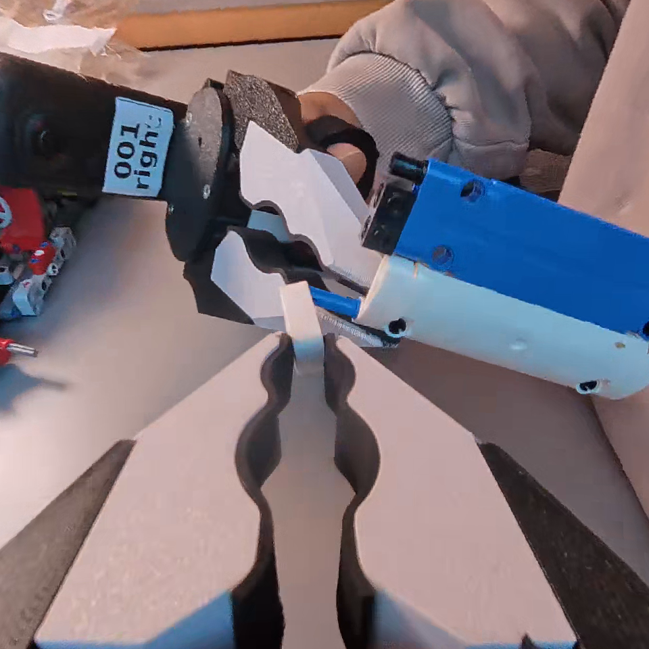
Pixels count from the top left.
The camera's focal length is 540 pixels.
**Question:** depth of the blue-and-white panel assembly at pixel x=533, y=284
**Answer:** Roughly 0.139 m from the viewpoint.

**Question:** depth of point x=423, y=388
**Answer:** Roughly 0.255 m from the viewpoint.

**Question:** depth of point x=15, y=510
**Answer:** Roughly 0.213 m from the viewpoint.

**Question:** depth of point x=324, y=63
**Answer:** Roughly 0.580 m from the viewpoint.

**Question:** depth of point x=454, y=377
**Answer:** Roughly 0.259 m from the viewpoint.

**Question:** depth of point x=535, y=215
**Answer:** Roughly 0.131 m from the viewpoint.

